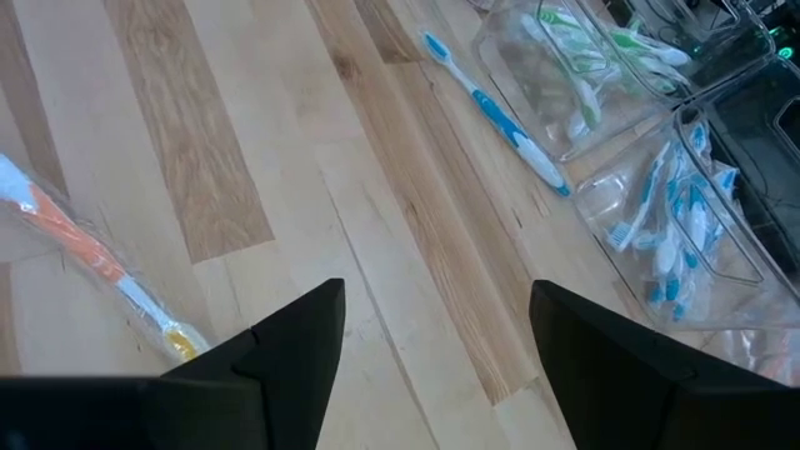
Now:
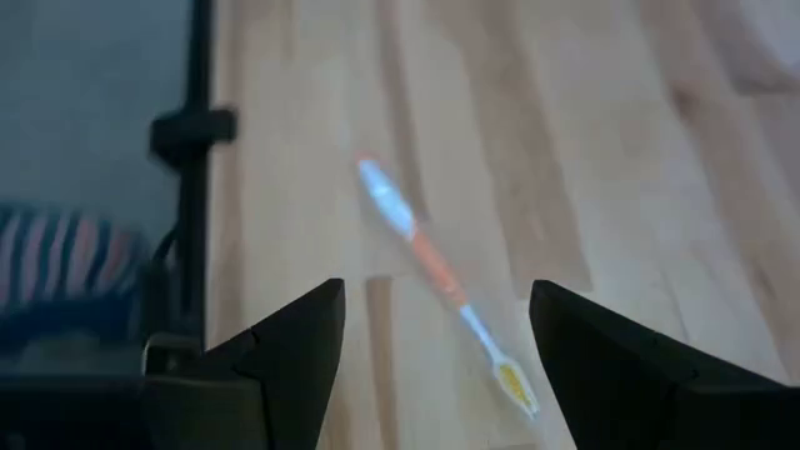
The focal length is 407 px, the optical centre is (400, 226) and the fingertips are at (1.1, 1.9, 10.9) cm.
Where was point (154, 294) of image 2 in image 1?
out of view
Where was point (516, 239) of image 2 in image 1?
[186, 199]
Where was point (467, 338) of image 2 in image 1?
[127, 311]
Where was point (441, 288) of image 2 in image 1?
[85, 263]
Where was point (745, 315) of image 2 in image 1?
[404, 243]
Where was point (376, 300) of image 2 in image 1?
out of view
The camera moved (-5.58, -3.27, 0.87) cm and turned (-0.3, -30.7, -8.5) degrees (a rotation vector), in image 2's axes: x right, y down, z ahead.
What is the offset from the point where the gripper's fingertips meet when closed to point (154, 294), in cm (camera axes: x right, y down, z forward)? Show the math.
Same point in image 1: out of view, so can't triangulate
Estimated depth ≈ 21.5 cm
Right of the camera = (x - centre x) · depth / focal length = (154 - 400) · 21.5 / 407 = -13.0 cm
Down from the camera = (y - centre y) · depth / focal length = (294 - 226) · 21.5 / 407 = 3.6 cm
Offset = (right, down, depth) - fingertips = (-13.0, 3.6, 21.5) - (1.1, 1.9, 10.9) = (-14.1, 1.7, 10.6) cm
Between the fingers? no
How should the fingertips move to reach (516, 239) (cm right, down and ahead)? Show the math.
Same point in image 1: (186, 199)
Lens distortion: small
Corrected for the turn = (186, 199) rotated by (0.3, 30.7, 8.5) degrees = (426, 187)
Parallax in x = 426 - 516 = -90 px
Pixels from centre = 426 - 400 = 26 px
Depth = (focal length · move right - pixels from centre · move ahead) / parallax = (407 · (-5.58) - 26 · 0.87) / (-90) = (-2271.06 - 22.62) / (-90) = -2293.68 / (-90) = 25.5 cm
Right of the camera = (x - centre x) · depth / focal length = (516 - 400) · 25.5 / 407 = 7.3 cm
Down from the camera = (y - centre y) · depth / focal length = (239 - 226) · 25.5 / 407 = 0.8 cm
Offset = (right, down, depth) - fingertips = (7.3, 0.8, 25.5) - (1.1, 1.9, 10.9) = (6.2, -1.1, 14.6) cm
Between the fingers? no
